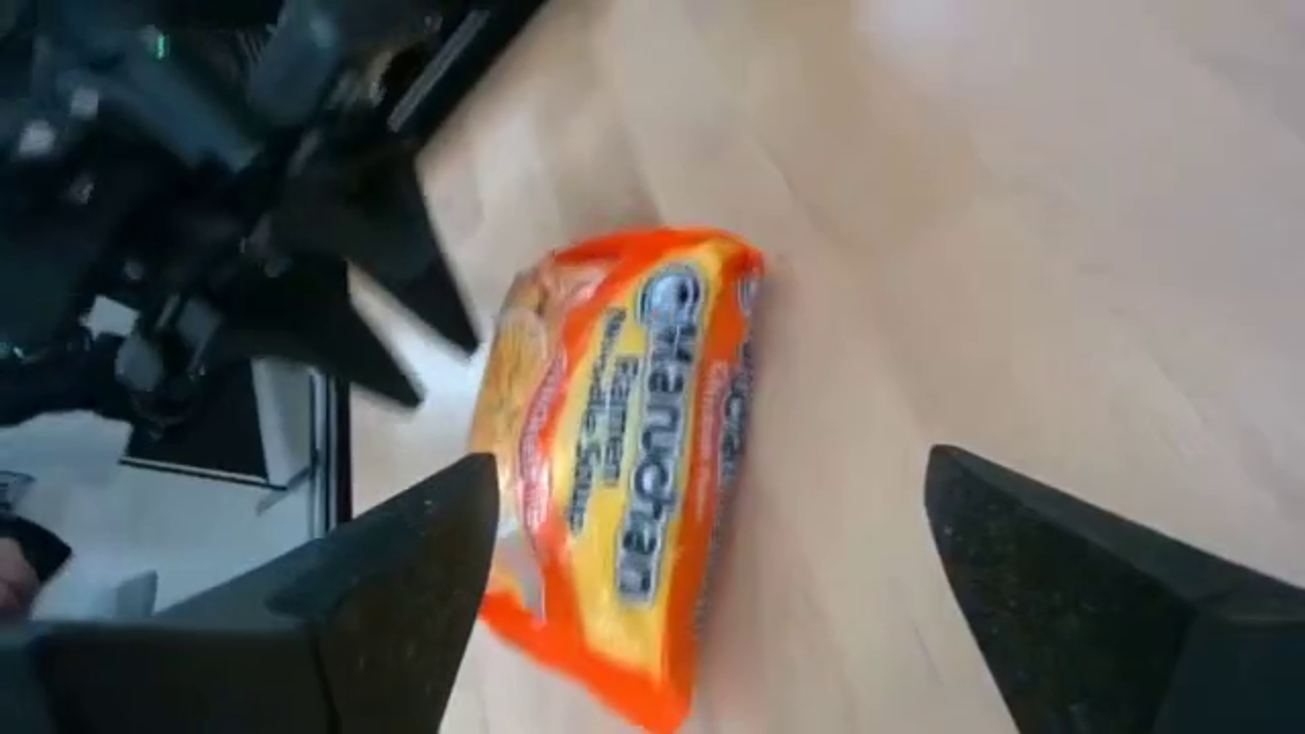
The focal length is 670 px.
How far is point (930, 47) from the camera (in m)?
0.190
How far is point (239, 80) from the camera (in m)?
0.181
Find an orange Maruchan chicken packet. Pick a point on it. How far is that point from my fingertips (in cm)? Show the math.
Where the fingertips would meet: pixel (718, 480), depth ≈ 10.9 cm
Orange Maruchan chicken packet: pixel (618, 374), depth ≈ 19.7 cm
Forward = object depth - fingertip depth = 19.7 - 10.9 = 8.8 cm
Right of the fingertips ≈ -2.1 cm
Down from the fingertips ≈ -1.6 cm
Straight-line distance = √(forward² + right² + down²) = √(8.8² + (-2.1)² + (-1.6)²) = 9.2 cm
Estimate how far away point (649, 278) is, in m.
0.201
